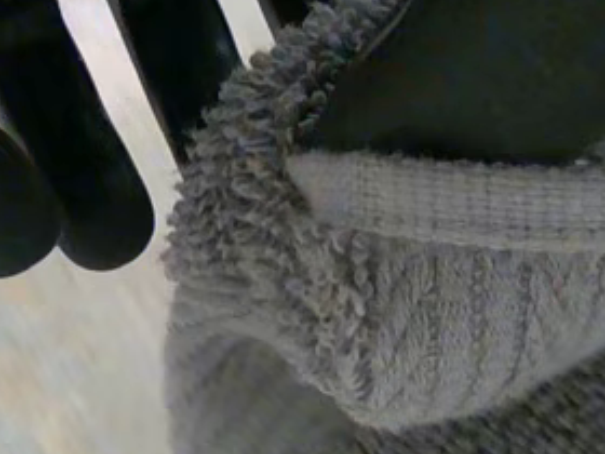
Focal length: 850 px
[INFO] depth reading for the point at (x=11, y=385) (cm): 51.1
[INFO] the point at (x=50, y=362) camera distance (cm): 51.9
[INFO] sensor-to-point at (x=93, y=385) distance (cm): 51.6
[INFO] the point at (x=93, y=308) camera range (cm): 53.3
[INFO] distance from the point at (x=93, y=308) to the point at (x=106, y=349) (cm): 2.8
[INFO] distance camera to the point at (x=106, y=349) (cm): 52.5
